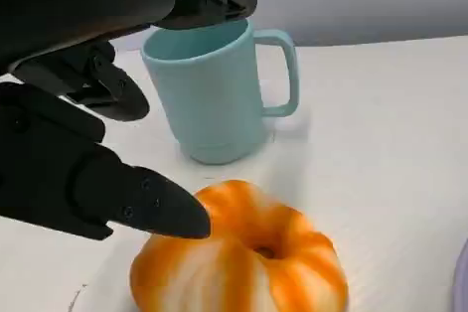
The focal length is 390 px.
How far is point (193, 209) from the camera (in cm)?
13.2
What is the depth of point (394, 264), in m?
0.208
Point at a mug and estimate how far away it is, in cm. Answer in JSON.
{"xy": [204, 69], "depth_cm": 24.7}
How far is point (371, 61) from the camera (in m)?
0.374
